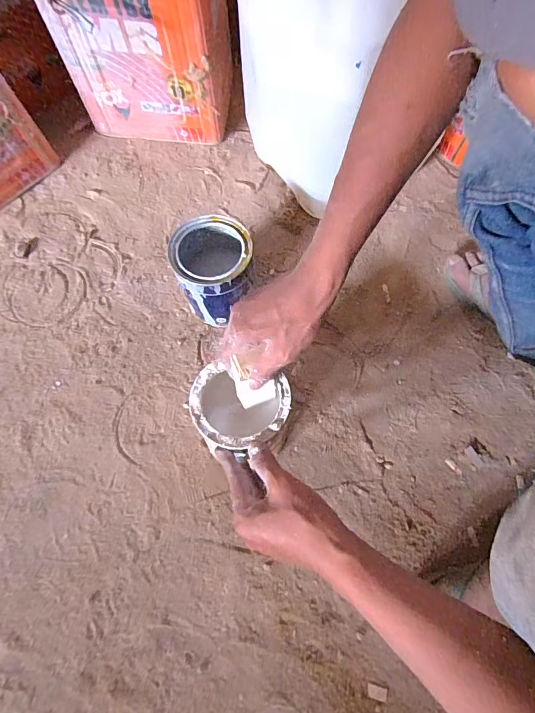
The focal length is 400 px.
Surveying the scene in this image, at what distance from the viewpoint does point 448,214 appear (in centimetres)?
68.6

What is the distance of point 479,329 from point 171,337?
1.597 feet

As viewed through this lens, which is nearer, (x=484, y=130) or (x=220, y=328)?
(x=484, y=130)

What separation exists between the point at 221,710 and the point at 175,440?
0.297 m

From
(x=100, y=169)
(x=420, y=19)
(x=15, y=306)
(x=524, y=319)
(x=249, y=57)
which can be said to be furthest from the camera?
(x=100, y=169)

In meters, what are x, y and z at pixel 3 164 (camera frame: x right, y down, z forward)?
(-0.415, -0.308, 0.664)

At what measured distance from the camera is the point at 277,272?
2.134 feet

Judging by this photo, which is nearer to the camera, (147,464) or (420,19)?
(420,19)

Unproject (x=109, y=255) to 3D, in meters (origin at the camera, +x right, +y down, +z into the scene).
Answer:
(-0.256, -0.169, 0.677)

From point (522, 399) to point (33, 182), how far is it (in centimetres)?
87.6

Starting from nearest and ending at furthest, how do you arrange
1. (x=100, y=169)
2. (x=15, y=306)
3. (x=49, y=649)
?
(x=49, y=649) → (x=15, y=306) → (x=100, y=169)

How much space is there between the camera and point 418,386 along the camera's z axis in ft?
1.875

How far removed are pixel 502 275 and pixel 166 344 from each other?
0.456 meters

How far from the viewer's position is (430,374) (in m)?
0.577

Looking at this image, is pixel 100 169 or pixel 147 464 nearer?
pixel 147 464

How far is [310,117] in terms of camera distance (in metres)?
0.510

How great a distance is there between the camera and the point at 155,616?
48.1cm

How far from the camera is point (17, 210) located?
70.9 centimetres

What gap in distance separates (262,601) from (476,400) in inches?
15.44

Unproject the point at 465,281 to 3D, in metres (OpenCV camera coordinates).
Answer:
(0.317, -0.121, 0.594)

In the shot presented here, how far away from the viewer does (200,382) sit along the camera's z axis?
45.4 centimetres

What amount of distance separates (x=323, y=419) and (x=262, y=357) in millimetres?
221

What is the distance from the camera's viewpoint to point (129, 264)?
0.668 meters
